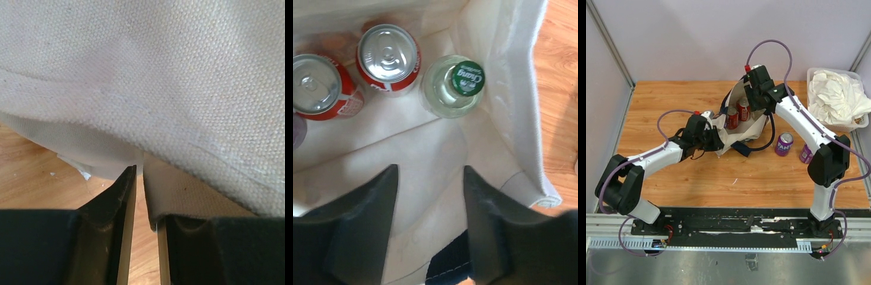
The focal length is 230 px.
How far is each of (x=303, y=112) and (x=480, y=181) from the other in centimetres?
18.1

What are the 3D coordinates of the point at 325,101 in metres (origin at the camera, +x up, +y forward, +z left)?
(0.038, 0.215, 0.102)

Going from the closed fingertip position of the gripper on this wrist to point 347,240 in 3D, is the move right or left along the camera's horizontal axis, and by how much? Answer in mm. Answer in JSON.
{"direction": "left", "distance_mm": 23}

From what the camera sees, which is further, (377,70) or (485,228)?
(377,70)

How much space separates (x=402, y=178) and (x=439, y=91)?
17.5 centimetres

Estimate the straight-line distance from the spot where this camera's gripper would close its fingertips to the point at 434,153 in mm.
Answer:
201

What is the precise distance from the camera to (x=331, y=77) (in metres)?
0.214

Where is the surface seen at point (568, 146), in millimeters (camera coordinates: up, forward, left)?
(-7, 381, -224)

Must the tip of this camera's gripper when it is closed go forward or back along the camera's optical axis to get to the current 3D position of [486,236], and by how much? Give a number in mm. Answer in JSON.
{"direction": "back", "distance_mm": 74}

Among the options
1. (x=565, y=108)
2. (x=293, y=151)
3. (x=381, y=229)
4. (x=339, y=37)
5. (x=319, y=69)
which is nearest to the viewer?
(x=381, y=229)

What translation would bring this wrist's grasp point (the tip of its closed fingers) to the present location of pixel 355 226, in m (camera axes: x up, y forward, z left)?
(-0.008, -0.075, 0.022)

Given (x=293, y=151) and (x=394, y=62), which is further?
(x=293, y=151)

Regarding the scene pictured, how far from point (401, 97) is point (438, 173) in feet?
0.414

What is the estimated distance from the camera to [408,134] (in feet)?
1.118

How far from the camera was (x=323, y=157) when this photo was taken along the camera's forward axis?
330 millimetres

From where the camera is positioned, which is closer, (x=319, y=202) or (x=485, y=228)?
(x=485, y=228)

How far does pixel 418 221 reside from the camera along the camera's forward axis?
34.8 centimetres

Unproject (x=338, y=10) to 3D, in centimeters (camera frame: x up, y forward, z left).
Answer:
(9.8, 17.1, 7.2)

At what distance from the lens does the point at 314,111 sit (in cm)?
21.5

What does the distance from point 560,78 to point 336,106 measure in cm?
33.8

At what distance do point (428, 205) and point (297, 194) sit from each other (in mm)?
187

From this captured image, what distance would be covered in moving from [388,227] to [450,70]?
0.439 feet

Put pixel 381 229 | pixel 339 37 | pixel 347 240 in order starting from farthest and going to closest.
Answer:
1. pixel 339 37
2. pixel 381 229
3. pixel 347 240

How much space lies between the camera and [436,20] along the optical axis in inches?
10.60

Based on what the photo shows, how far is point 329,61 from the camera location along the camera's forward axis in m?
0.213

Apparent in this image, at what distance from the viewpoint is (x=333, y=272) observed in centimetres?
6.5

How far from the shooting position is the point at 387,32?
0.706 ft
